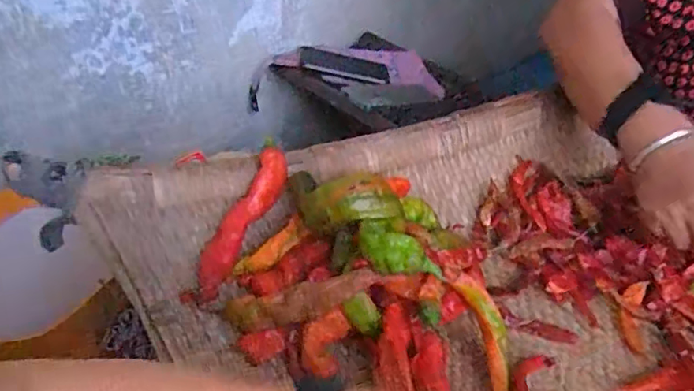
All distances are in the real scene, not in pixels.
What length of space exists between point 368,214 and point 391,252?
34 millimetres

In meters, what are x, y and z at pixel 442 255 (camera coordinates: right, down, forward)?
(0.079, 0.050, 0.458)

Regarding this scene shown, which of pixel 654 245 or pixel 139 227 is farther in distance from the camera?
pixel 654 245

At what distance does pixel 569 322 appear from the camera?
0.49 metres

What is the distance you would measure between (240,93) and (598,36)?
59.3 centimetres

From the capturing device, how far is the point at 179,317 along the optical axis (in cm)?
43.3

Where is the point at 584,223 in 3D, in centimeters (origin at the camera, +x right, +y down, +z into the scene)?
(25.6, 3.0, 59.4)

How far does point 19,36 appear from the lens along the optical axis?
0.71m

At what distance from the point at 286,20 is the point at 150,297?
25.46 inches

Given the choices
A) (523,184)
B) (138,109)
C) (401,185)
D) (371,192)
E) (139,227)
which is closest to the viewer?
(371,192)

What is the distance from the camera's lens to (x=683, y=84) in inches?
24.19

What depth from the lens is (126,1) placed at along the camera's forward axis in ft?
2.57

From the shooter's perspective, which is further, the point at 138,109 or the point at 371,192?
the point at 138,109

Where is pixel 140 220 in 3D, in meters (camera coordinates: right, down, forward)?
(-0.182, 0.022, 0.486)

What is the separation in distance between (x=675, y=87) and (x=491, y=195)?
245mm

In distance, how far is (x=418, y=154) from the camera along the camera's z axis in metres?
0.59

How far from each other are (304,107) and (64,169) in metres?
0.59

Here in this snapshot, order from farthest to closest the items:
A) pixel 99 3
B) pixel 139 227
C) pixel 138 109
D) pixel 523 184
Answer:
pixel 138 109, pixel 99 3, pixel 523 184, pixel 139 227

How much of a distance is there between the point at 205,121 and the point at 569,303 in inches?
26.75

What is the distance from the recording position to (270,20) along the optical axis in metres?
0.94

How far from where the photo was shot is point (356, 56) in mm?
1060

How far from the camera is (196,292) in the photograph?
0.45m

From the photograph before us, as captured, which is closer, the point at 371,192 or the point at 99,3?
the point at 371,192
